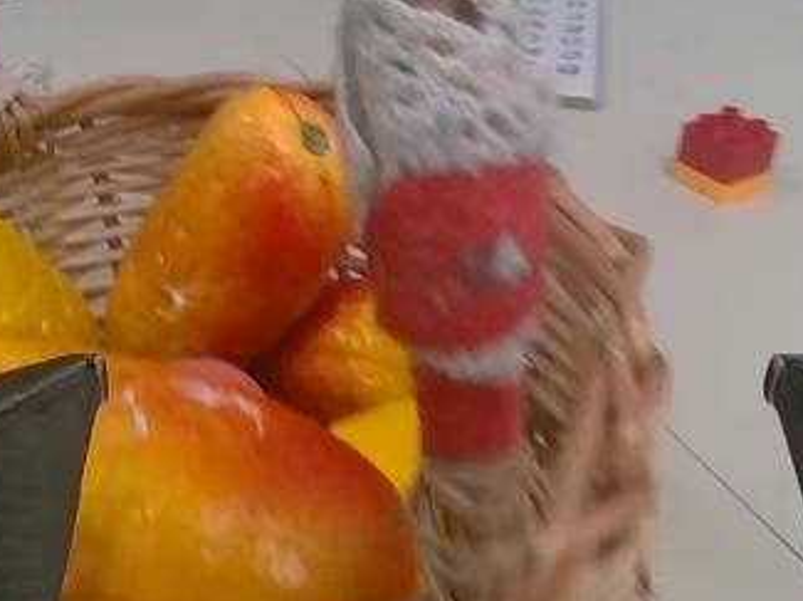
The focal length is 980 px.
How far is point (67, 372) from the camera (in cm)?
9.4
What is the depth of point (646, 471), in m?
0.158
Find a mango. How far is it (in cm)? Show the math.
Location: (235, 248)
Endpoints: (164, 193), (317, 293)
Size in the image = sqrt((317 - 164)^2 + (293 - 193)^2) = 183 px
True size ≈ 4.3 cm
Depth = focal length * true size / size in the image = 980 * 4.3 / 183 = 23.0 cm
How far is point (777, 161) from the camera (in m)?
0.508
